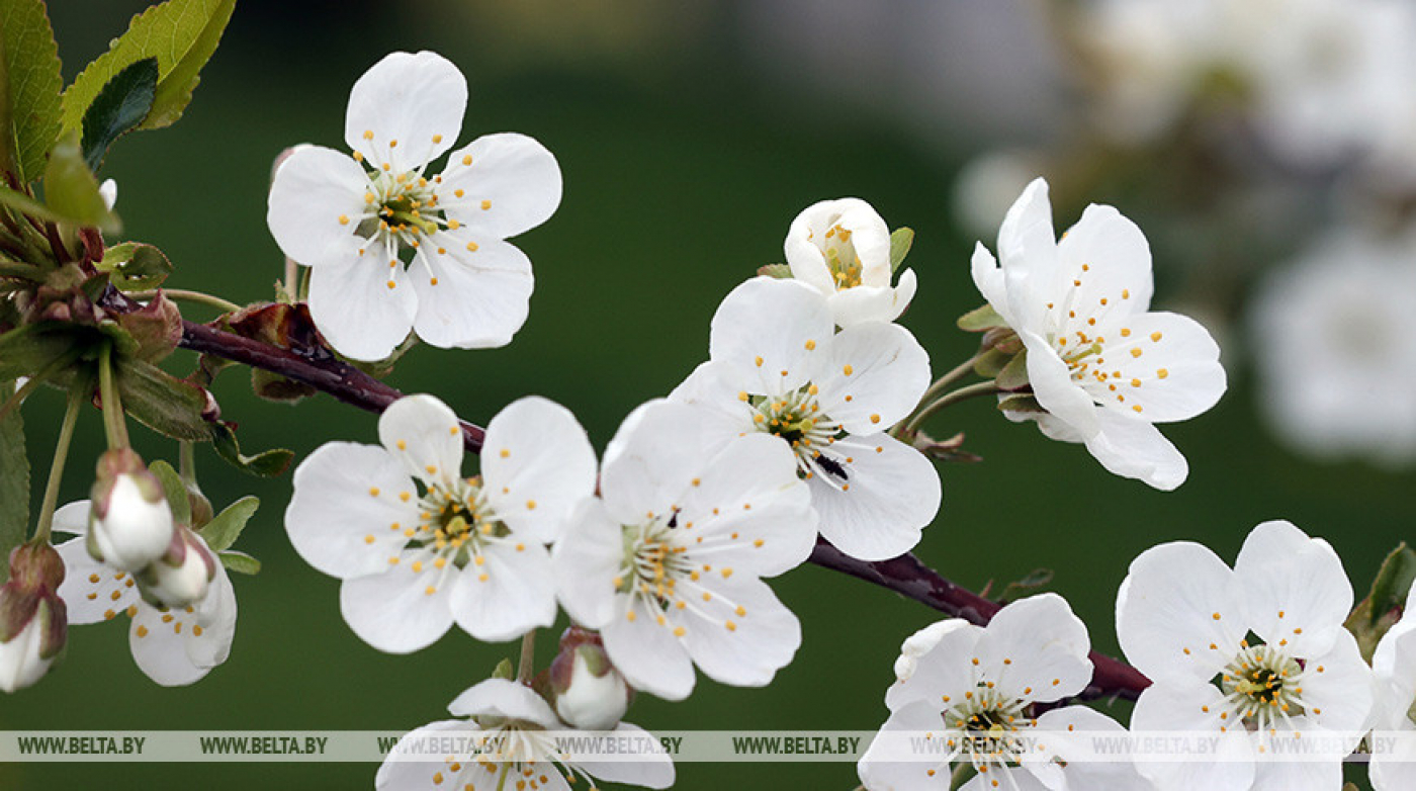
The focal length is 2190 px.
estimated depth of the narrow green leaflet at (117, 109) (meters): 0.224
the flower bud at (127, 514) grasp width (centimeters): 0.7
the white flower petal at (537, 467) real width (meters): 0.011
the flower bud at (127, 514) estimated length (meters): 0.011
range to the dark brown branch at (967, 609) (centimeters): 23.5
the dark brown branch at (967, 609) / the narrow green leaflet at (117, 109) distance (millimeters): 103
